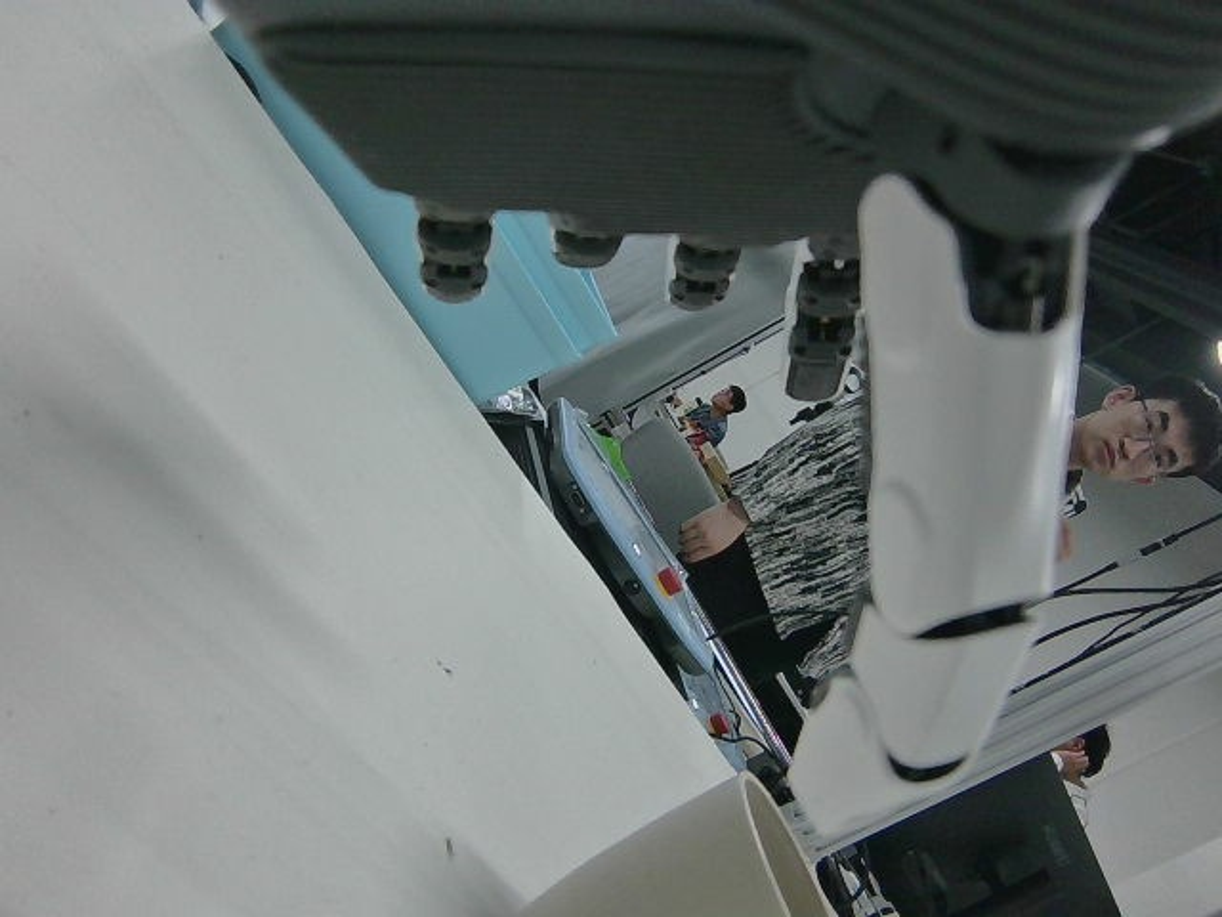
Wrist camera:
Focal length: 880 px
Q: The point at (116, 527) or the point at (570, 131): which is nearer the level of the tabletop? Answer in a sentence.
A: Of the point at (116, 527) and the point at (570, 131), the point at (116, 527) is lower.
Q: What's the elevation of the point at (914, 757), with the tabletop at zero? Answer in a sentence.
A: Measured up from the tabletop, the point at (914, 757) is at 5.6 inches.
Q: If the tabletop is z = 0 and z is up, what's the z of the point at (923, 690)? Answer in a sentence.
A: The point at (923, 690) is 5.8 inches above the tabletop.
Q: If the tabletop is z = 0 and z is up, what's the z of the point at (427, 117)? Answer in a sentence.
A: Relative to the tabletop, the height of the point at (427, 117) is 5.3 inches.
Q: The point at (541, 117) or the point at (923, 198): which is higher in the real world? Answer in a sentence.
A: The one that's higher is the point at (923, 198).
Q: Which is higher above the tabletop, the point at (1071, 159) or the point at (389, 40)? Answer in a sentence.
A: Of the point at (1071, 159) and the point at (389, 40), the point at (1071, 159) is higher.
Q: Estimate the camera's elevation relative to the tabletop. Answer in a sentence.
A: The camera is 5.6 inches above the tabletop.
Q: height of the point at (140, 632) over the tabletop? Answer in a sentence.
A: Relative to the tabletop, the height of the point at (140, 632) is 0.0 inches.
